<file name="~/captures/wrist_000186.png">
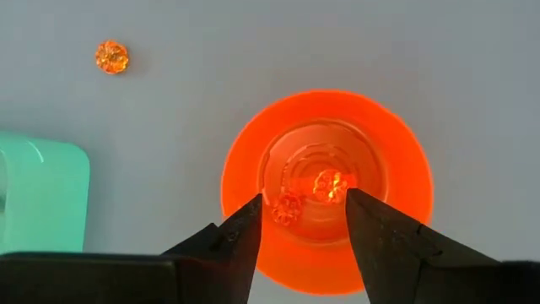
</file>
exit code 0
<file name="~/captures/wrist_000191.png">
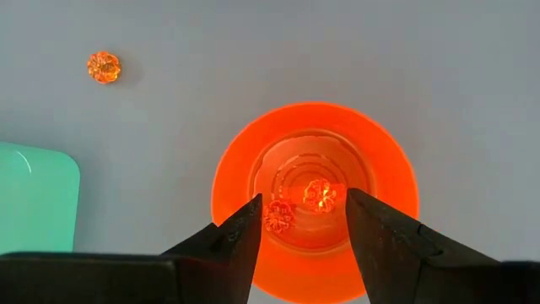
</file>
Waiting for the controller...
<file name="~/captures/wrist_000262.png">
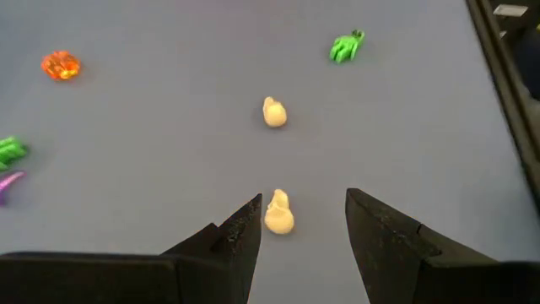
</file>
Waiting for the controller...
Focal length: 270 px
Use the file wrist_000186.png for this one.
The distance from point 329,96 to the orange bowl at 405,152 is 5 cm.
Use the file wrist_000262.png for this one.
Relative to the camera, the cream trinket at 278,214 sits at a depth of 14 cm.
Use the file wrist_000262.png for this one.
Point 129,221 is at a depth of 15 cm.
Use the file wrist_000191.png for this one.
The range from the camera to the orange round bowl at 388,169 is 16 cm.
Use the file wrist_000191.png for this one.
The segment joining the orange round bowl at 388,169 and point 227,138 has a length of 11 cm.
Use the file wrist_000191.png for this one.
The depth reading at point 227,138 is 21 cm.
